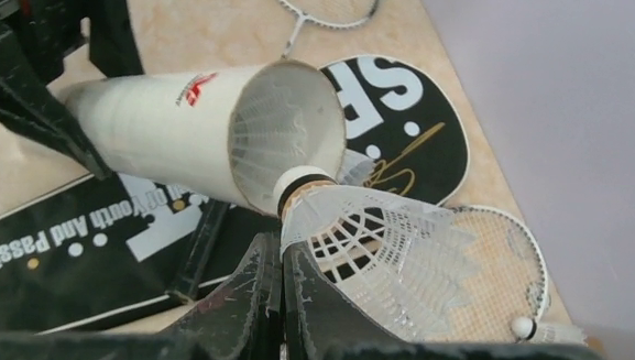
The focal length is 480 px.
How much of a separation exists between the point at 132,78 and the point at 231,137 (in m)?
0.124

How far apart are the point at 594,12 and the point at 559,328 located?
38.3 centimetres

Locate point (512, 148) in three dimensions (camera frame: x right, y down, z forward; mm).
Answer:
(282, -46, 703)

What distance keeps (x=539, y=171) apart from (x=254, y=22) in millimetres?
443

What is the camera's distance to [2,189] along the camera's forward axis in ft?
1.496

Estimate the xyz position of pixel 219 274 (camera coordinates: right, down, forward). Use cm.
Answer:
(-10.4, 10.0, 49.8)

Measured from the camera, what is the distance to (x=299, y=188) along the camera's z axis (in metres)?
0.173

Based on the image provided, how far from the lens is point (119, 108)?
258 mm

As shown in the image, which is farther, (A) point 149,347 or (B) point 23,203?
(B) point 23,203

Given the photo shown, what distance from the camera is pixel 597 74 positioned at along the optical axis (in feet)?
1.891

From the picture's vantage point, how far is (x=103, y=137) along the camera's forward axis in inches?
10.98

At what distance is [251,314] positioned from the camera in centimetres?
8.6

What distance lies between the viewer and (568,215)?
25.48 inches

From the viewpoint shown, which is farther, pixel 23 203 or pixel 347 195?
pixel 23 203

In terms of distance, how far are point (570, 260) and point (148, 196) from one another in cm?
55.3

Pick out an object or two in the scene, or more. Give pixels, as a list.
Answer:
- feather shuttlecock [389, 259]

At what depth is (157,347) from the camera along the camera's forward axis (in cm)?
3.3

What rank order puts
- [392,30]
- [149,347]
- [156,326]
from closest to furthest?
[149,347] → [156,326] → [392,30]
